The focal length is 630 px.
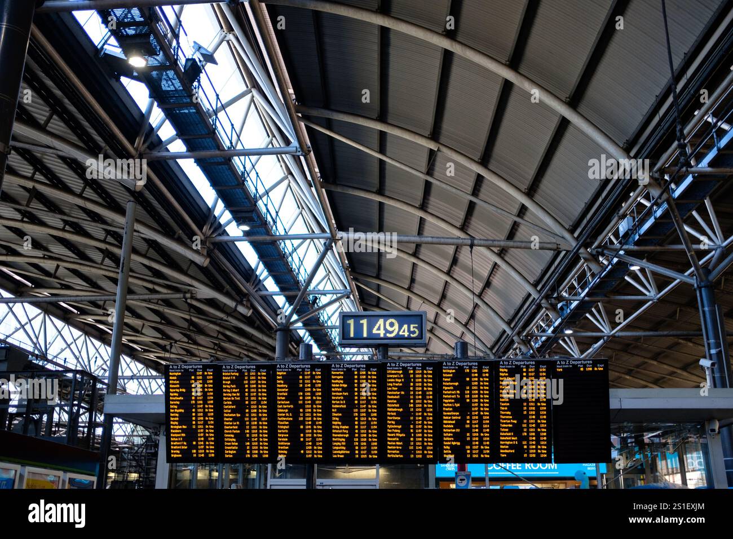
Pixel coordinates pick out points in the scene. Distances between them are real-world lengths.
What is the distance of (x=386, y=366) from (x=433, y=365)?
91 centimetres

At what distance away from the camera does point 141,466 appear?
1622 inches

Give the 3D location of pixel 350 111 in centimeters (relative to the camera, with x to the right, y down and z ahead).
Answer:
(-52, -527, 2084)

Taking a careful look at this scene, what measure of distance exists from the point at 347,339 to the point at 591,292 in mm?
12188

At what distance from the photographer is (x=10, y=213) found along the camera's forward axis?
25609 mm

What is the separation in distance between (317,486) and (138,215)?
13.7 metres

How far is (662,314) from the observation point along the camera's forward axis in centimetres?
2931

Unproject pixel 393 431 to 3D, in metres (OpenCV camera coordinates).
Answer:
(0.50, 3.03, 11.73)

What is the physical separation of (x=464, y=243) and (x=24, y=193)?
16.7 m

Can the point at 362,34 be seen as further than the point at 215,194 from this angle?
No

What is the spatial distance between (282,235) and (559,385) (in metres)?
12.9

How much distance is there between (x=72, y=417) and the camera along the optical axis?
1385 cm

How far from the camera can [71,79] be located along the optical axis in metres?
15.4

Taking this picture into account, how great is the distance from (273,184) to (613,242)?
1285 centimetres

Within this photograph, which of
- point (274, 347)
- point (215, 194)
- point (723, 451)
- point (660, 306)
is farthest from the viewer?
point (274, 347)

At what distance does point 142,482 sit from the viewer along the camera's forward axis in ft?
144

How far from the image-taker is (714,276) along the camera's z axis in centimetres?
1769

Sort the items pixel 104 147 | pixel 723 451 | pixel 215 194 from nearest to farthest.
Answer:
1. pixel 723 451
2. pixel 104 147
3. pixel 215 194

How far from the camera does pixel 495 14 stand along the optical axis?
596 inches

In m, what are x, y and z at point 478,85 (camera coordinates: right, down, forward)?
(3.21, -5.24, 17.86)

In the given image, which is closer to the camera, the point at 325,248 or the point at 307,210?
the point at 325,248

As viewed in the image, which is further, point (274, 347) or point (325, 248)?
point (274, 347)

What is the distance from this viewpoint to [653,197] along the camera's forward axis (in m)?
16.0
